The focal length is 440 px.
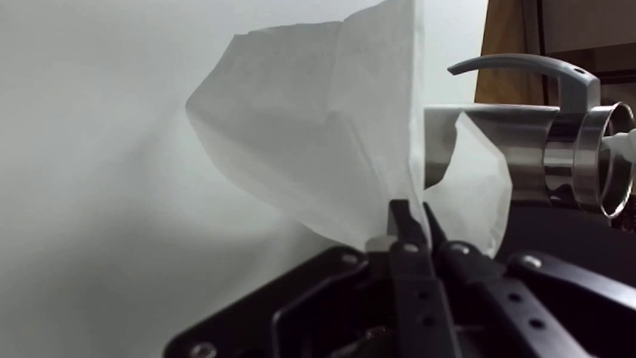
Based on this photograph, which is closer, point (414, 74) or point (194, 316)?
point (414, 74)

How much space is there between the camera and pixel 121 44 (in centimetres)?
31.2

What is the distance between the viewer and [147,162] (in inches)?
13.03

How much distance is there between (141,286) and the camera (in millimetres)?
337

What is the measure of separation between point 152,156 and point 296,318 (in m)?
0.267

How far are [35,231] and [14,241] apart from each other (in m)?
0.012

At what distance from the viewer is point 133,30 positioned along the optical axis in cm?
31.6

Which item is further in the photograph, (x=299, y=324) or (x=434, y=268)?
(x=434, y=268)

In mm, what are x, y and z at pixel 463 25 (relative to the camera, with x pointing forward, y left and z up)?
(580, -194, 205)

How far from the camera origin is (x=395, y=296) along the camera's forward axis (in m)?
0.097

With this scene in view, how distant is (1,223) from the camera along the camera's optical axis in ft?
0.911

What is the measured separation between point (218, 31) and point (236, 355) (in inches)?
12.53

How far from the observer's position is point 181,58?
1.116ft

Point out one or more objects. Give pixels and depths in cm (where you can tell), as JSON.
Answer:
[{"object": "metal pitcher", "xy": [497, 138]}, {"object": "table", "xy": [55, 144], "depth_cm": 29.2}, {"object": "tissue", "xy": [305, 115]}]

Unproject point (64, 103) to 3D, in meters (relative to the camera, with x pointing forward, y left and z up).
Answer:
(0.293, 0.166, 0.050)

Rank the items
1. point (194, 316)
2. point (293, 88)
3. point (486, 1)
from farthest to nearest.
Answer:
1. point (486, 1)
2. point (194, 316)
3. point (293, 88)

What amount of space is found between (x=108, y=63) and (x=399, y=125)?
9.05 inches

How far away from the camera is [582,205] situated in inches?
12.29
